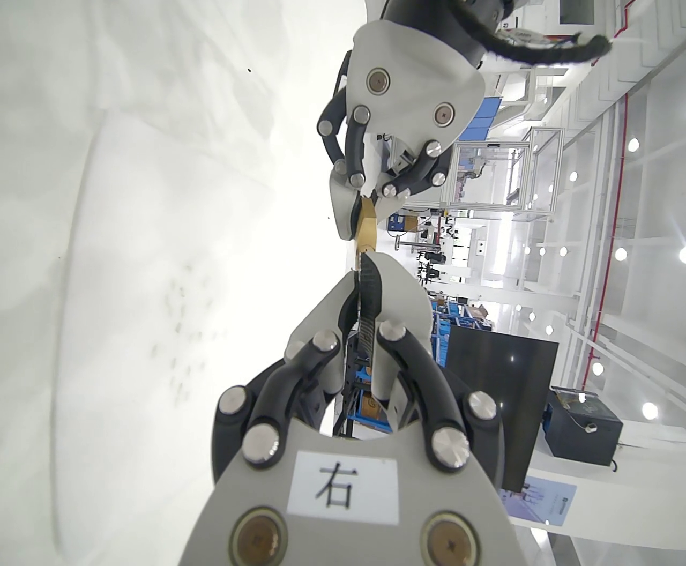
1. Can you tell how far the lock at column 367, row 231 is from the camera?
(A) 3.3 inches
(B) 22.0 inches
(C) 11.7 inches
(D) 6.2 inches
(D)
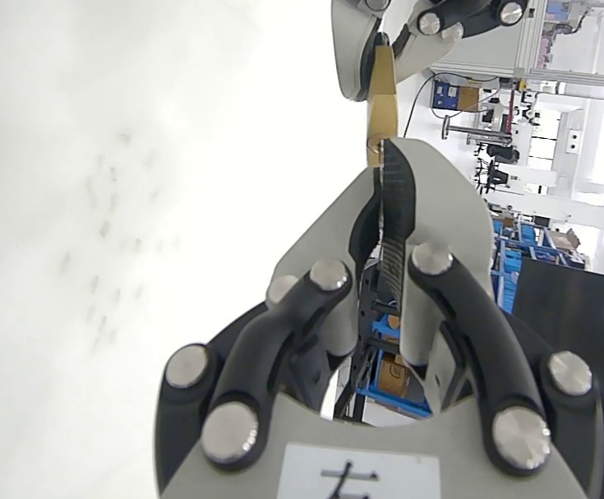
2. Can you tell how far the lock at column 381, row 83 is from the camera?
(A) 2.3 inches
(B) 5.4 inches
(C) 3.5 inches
(B)
